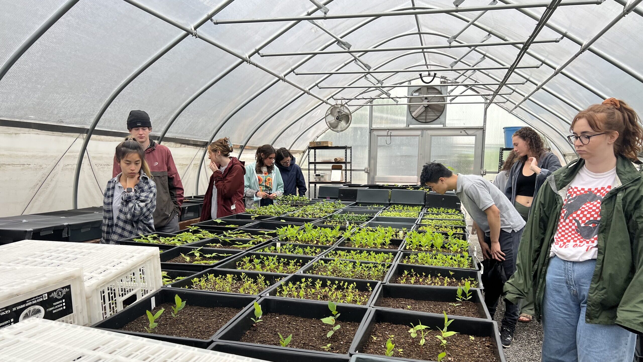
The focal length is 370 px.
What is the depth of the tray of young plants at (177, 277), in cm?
211.3
